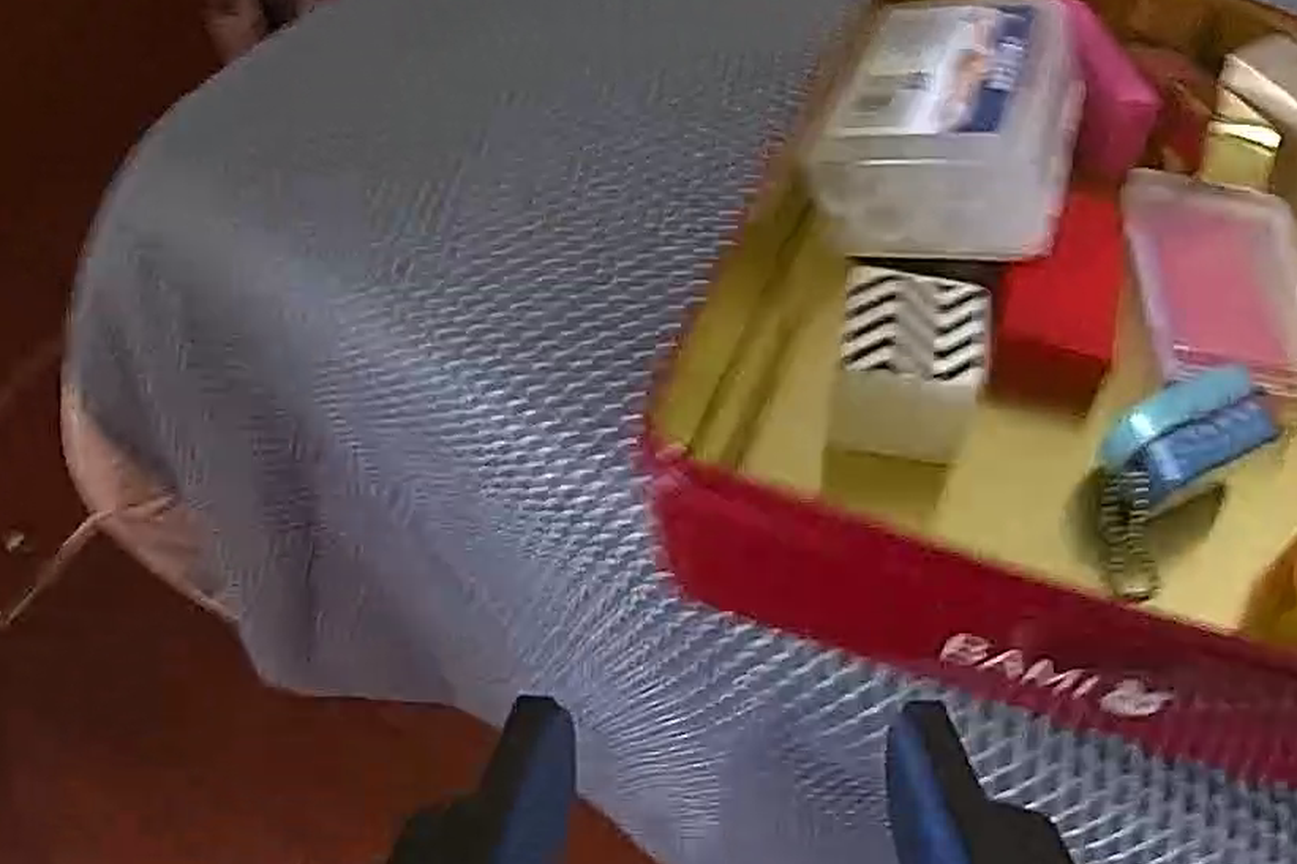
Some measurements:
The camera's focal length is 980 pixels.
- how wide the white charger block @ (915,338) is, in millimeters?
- 30 mm
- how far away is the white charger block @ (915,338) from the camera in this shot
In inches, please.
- 7.7 in
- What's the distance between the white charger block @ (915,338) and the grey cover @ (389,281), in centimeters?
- 15.6 cm
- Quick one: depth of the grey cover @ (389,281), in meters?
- 0.268 m
